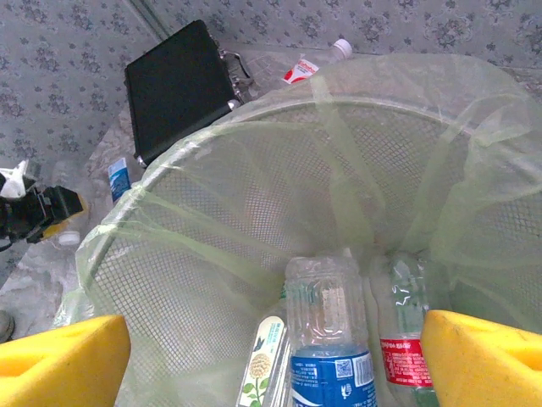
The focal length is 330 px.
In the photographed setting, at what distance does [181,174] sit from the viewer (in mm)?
222

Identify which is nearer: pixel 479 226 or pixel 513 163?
pixel 513 163

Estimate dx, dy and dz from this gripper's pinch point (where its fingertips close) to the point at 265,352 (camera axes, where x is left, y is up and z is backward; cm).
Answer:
(0.7, -9.5, -19.6)

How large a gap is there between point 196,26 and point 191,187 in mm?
580

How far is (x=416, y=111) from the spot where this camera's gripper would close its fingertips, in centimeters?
12.7

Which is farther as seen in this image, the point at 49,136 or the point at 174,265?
the point at 49,136

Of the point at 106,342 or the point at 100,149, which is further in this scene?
the point at 100,149

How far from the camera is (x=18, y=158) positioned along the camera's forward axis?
0.675m

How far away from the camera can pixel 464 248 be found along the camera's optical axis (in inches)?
8.26

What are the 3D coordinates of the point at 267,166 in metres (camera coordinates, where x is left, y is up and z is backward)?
(0.004, 0.026, -0.234)

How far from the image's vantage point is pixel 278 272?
0.362 m

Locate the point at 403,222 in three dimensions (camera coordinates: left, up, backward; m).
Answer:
(-0.101, -0.014, -0.255)

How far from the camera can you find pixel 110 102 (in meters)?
0.794

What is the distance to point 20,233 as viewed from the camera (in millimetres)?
518

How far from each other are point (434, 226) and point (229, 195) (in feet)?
0.495

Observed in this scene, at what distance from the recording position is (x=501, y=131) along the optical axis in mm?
139

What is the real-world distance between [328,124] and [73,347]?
16.4cm

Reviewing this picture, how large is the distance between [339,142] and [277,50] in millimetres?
527

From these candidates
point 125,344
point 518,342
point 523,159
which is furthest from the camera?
point 523,159

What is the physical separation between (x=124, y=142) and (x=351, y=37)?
0.505 m

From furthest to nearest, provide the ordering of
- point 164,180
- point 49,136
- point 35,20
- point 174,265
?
1. point 49,136
2. point 35,20
3. point 174,265
4. point 164,180

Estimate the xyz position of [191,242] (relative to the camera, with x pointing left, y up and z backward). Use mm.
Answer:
(62, -30, -256)

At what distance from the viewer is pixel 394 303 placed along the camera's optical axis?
10.46 inches

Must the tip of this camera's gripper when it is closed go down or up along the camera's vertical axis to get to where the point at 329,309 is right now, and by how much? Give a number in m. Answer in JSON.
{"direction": "down", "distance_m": 0.046}

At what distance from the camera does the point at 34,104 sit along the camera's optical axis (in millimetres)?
668

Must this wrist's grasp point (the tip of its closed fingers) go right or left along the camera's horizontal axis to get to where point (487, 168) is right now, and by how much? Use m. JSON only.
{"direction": "right", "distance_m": 0.096}

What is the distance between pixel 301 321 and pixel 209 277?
0.086 meters
